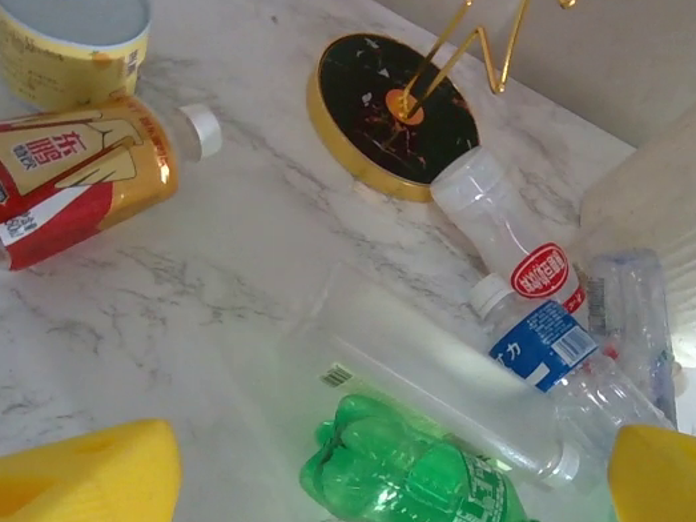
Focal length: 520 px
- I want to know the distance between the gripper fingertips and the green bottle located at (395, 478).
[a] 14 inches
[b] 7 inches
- b
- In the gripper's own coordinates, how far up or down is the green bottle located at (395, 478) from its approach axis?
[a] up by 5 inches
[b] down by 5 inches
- b
